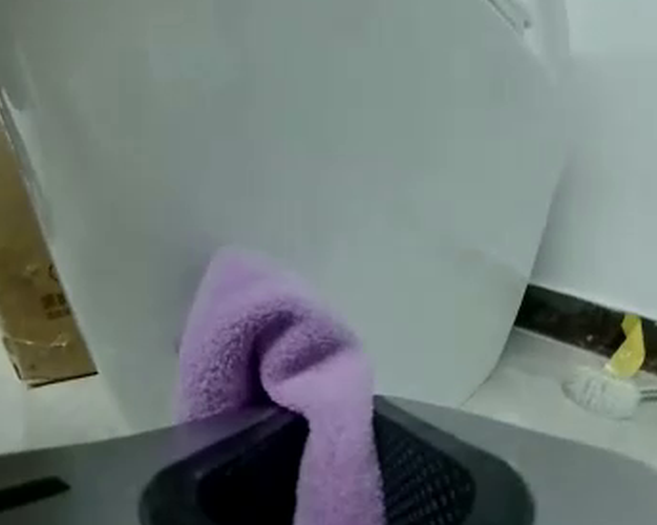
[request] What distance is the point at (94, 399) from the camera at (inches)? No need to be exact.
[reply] Approx. 13 inches.
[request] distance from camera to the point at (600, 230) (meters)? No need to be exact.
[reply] Approx. 0.37 meters.
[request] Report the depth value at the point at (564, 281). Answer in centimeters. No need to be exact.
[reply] Approx. 43 centimeters.
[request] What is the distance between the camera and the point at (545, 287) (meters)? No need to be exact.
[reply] Approx. 0.46 meters.
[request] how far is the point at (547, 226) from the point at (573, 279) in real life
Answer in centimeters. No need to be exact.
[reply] Approx. 11 centimeters.
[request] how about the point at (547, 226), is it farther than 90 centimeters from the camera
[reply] No.
